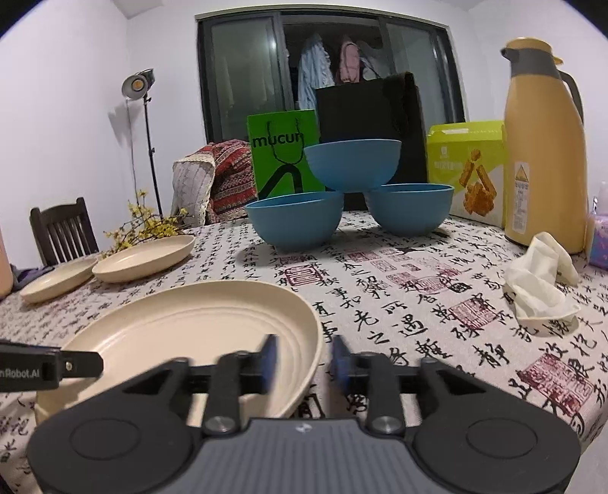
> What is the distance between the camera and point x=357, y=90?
56.6 cm
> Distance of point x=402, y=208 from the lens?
37.3 cm
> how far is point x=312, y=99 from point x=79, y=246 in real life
241.0 cm
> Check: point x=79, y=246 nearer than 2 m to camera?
yes
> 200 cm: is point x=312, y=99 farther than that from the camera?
yes
